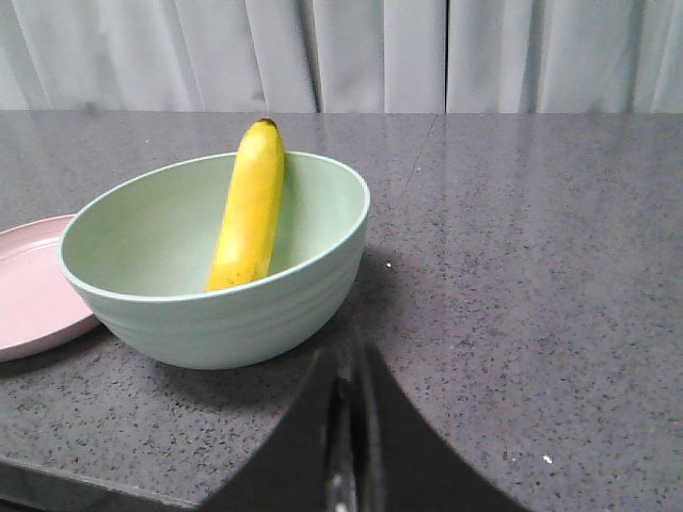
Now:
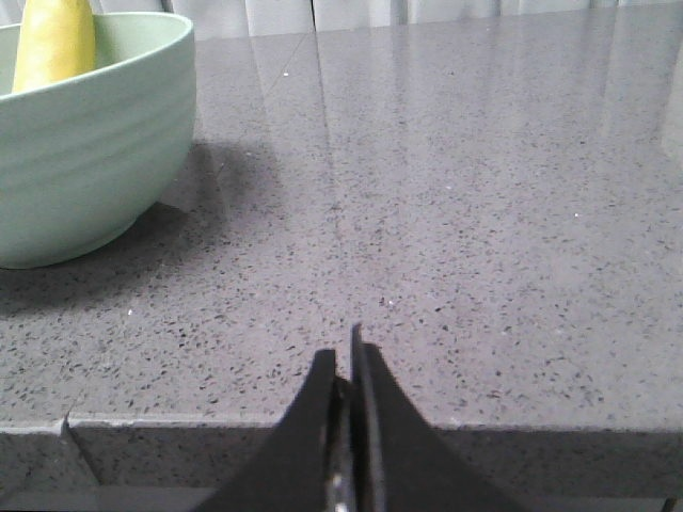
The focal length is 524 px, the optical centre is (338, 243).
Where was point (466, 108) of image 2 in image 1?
[589, 238]
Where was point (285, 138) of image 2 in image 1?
[419, 250]
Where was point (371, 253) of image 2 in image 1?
[496, 400]
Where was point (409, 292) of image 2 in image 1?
[527, 450]
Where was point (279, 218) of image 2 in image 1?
[416, 344]
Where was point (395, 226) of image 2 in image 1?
[517, 373]
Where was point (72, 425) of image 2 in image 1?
out of view
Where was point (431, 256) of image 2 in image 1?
[548, 414]
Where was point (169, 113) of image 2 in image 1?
[347, 271]
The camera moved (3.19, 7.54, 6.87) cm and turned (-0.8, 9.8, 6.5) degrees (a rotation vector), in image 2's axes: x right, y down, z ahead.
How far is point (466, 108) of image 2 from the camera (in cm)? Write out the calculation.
Match in image 1: (589, 238)
Lens distortion: small
Without the rotation = (589, 238) rotated by (0.8, -9.8, -6.5) degrees = (484, 209)
Shift in y = 209 - 108 = 101 px
Pixels from centre = 209 - 243 = -34 px
Depth = (focal length * move down - pixels from centre * move ahead) / shift = (524 * 7.54 - (-34) * 6.87) / 101 = (3950.96 - (-233.58)) / 101 = 4184.54 / 101 = 41.4 cm
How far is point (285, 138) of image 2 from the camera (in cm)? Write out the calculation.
Match in image 1: (419, 250)
Lens distortion: small
Without the rotation = (419, 250) rotated by (0.8, -9.8, -6.5) degrees = (329, 239)
Shift in y = 239 - 138 = 101 px
Pixels from centre = 239 - 243 = -4 px
Depth = (focal length * move down - pixels from centre * move ahead) / shift = (524 * 7.54 - (-4) * 6.87) / 101 = (3950.96 - (-27.48)) / 101 = 3978.44 / 101 = 39.4 cm
